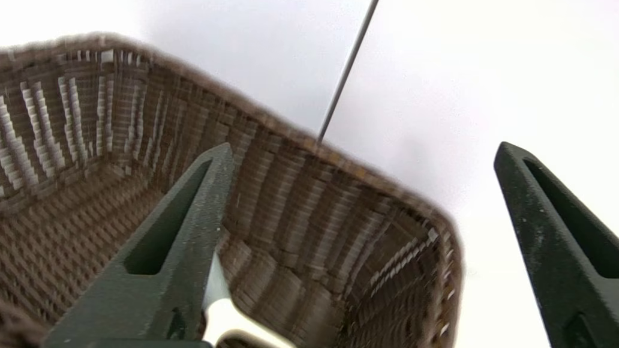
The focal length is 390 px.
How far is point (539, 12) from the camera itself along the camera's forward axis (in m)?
0.191

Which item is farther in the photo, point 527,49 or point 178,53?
point 178,53

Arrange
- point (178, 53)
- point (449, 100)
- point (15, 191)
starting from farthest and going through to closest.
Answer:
point (178, 53) → point (15, 191) → point (449, 100)

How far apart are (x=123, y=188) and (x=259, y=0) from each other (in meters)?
0.179

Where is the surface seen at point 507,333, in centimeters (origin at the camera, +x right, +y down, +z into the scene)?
(14.5, 11.7, 27.6)

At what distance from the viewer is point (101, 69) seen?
0.295m

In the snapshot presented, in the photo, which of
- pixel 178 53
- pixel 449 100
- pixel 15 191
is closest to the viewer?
pixel 449 100

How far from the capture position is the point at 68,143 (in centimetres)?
29.6

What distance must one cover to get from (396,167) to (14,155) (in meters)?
0.252

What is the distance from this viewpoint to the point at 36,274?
0.241 m

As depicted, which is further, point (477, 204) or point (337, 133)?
point (337, 133)

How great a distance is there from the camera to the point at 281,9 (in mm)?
254

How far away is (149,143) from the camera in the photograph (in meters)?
0.324

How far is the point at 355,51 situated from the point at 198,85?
12.1 cm

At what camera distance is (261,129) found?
11.01 inches

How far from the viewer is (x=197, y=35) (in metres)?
0.292

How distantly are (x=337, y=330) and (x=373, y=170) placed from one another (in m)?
0.116

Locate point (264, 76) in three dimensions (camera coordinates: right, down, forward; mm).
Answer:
(-32, -70, 280)

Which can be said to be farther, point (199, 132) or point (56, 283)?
point (199, 132)

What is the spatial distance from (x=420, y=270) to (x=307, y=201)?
9.3cm

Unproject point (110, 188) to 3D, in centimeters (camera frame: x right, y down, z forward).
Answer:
(-15.5, 1.1, 31.0)

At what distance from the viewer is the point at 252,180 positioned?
0.294 m

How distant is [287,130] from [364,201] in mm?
74
